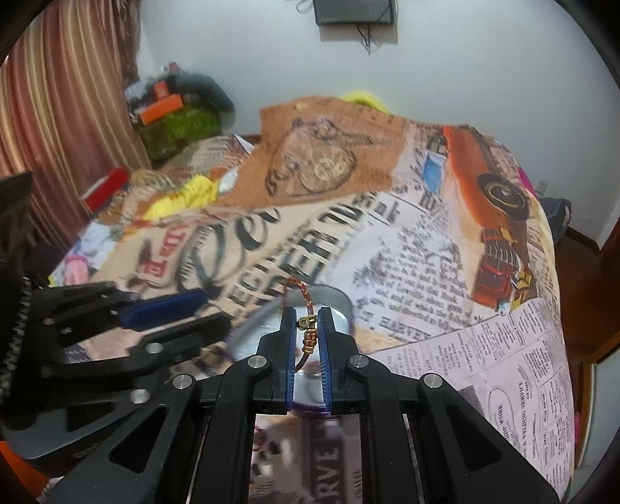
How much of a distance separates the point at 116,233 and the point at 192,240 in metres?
0.561

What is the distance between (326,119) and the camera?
0.519m

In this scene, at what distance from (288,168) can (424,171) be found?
0.296 metres

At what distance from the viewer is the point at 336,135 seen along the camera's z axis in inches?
20.05

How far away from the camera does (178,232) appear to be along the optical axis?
307 millimetres

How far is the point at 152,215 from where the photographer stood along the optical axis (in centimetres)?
50.1

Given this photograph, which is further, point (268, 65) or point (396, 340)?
point (268, 65)

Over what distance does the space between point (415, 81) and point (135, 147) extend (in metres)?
1.865

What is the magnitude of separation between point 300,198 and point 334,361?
436mm

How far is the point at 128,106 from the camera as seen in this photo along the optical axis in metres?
1.123

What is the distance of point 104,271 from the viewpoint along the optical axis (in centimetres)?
30.9

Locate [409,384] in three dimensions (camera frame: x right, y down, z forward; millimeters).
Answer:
(37, 44, 67)

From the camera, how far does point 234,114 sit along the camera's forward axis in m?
1.446

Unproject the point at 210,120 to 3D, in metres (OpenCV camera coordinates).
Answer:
(-0.643, -0.959, 1.408)

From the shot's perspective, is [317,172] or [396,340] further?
[317,172]

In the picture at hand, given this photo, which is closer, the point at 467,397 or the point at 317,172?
the point at 467,397

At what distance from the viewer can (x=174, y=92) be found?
1062mm
